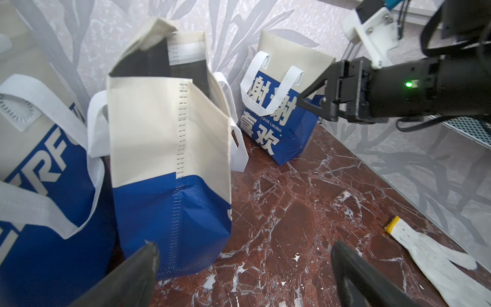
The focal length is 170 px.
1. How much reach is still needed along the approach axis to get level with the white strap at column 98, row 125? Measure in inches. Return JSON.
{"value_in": 2.5}
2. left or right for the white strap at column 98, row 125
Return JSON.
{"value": "left"}
